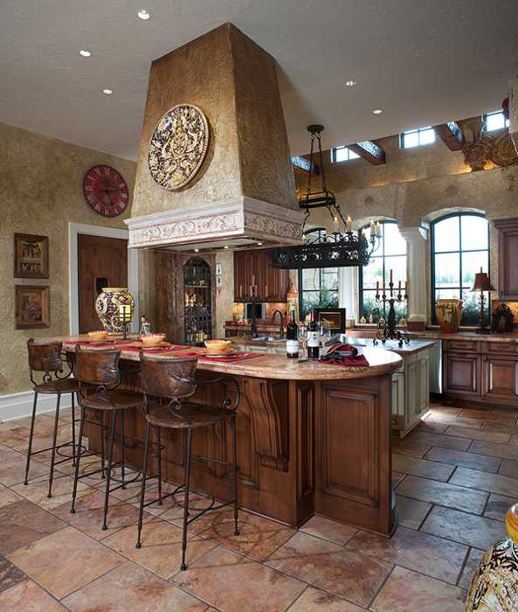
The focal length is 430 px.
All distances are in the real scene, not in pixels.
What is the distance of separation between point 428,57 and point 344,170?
4105mm

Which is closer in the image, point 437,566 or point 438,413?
point 437,566

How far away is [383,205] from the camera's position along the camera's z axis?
7.12m

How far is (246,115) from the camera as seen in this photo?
131 inches

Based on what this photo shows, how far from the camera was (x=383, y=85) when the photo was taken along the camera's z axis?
4.15 meters

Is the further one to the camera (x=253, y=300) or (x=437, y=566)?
(x=253, y=300)

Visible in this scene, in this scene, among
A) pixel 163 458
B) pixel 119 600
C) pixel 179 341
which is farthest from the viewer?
pixel 179 341

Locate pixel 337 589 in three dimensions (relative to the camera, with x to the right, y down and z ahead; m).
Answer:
(0.38, 1.37, 2.09)

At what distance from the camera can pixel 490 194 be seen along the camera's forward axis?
20.3 ft

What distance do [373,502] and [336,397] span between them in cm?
65

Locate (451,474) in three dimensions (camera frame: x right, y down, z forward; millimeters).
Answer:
(1560, 1365, 3512)

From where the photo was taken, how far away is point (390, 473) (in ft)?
8.43

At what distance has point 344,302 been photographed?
784cm

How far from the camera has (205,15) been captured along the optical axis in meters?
3.15

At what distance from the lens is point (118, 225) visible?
635 centimetres

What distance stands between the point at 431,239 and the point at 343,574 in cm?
599

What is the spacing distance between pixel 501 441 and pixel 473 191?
367 centimetres

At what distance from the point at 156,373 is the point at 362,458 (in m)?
1.33

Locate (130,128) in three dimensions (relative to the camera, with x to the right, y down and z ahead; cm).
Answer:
(-155, -214, 523)

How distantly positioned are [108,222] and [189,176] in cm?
323

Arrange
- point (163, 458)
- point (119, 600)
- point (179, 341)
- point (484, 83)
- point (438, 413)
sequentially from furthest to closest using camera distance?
point (179, 341)
point (438, 413)
point (484, 83)
point (163, 458)
point (119, 600)

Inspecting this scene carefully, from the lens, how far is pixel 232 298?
8.90m

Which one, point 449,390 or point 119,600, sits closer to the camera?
point 119,600
